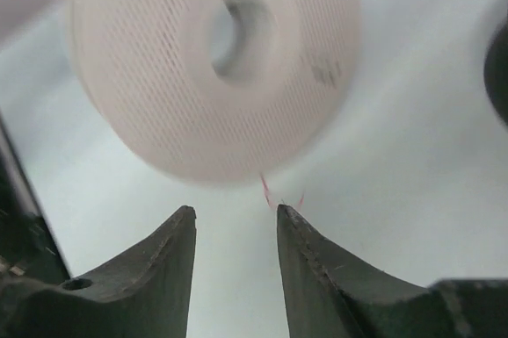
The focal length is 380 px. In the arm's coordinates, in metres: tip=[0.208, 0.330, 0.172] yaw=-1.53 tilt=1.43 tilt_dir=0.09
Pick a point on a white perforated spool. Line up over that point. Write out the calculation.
White perforated spool: pixel (214, 125)
Going straight down, the gripper lands at: (301, 297)
Gap right in the picture: about -0.031 m
Gap up in the picture: about 0.085 m
Picture right, in the arm's axes = (cos(yaw), sin(yaw)) = (cos(-1.53), sin(-1.53)) = (0.041, -0.999)
Picture up, in the arm's axes = (-sin(yaw), cos(yaw)) = (0.999, 0.041)
Move = gap right * picture right + gap up * picture up = -0.031 * (0.041, -0.999) + 0.085 * (0.999, 0.041) = (0.084, 0.034) m
Target = tip + move = (0.208, 0.330) + (0.084, 0.034) = (0.292, 0.364) m
Distance to move = sqrt(0.084^2 + 0.034^2) = 0.091 m
Lined up to begin with (within 0.02 m)? 0.091 >= 0.02, so no
